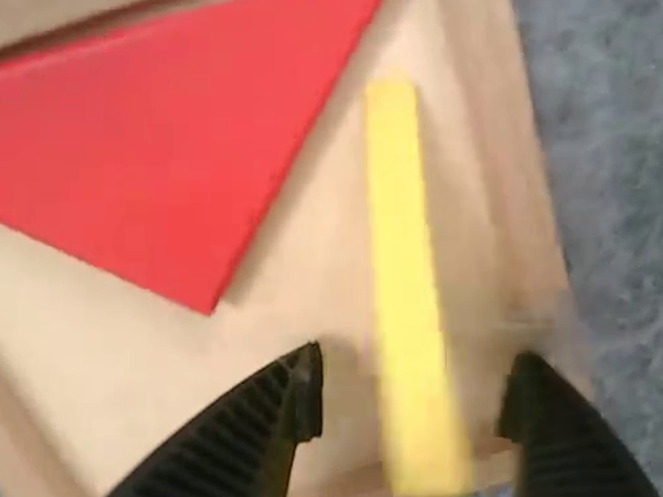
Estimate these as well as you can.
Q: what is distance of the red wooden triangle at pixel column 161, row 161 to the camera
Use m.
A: 0.252 m.
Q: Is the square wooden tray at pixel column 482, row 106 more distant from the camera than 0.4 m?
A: No.
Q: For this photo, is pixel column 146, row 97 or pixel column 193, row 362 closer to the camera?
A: Pixel column 146, row 97.
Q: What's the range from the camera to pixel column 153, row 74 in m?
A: 0.242 m.
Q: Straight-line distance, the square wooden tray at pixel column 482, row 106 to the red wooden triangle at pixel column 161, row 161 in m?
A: 0.137 m.
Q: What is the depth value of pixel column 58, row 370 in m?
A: 0.299 m.
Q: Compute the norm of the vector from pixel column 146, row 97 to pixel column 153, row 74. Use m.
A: 0.009 m.
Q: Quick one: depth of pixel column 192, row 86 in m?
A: 0.244 m.
